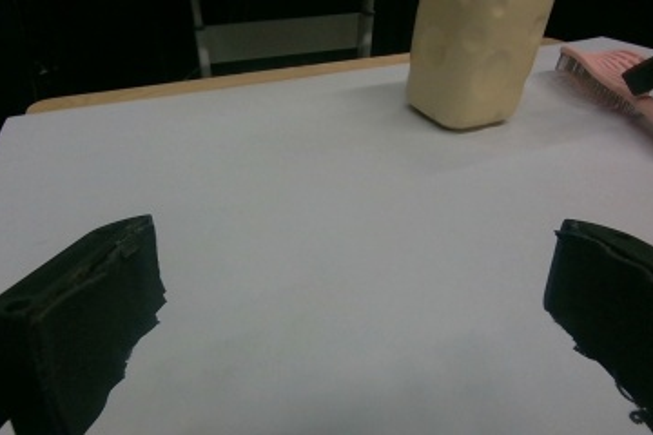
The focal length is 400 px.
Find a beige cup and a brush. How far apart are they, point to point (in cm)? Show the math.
Beige cup: at (474, 58), depth ≈ 30.0 cm
Brush: at (604, 67), depth ≈ 39.4 cm
Gap across the image ≈ 17.3 cm
Depth gap = 39.4 − 30.0 = 9.4 cm
Distance = √(gap across the image² + depth gap²) = √(17.3² + 9.4²) = 19.7 cm
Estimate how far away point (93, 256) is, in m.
0.069
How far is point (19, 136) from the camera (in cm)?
32.9
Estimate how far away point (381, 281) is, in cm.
20.7
